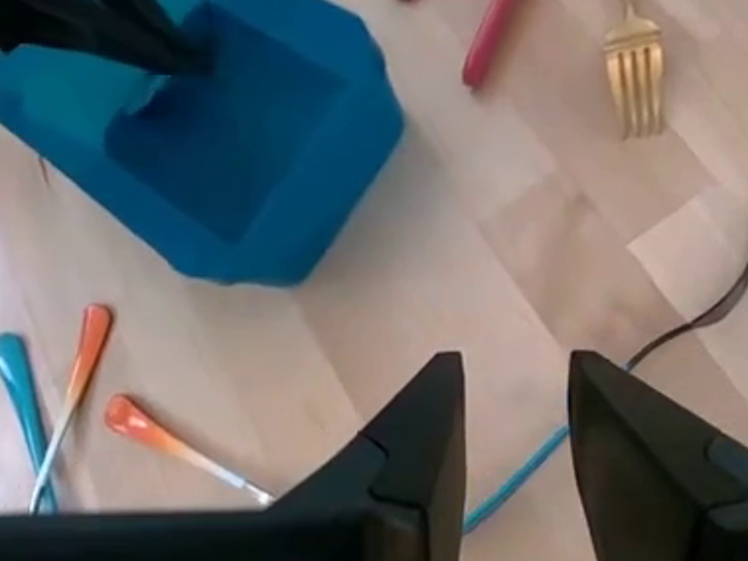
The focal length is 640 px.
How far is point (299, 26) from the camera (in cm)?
31.6
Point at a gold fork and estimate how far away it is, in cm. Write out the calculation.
Position in the image: (634, 40)
Edge pixels: (608, 34), (660, 34)
Span in the image = 660 - 608 = 52 px
Physical span ~ 2.2 cm
Distance from the camera = focal length * physical span / span in the image = 640 * 2.2 / 52 = 27.1 cm
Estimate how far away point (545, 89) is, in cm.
30.2
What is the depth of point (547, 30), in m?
0.308
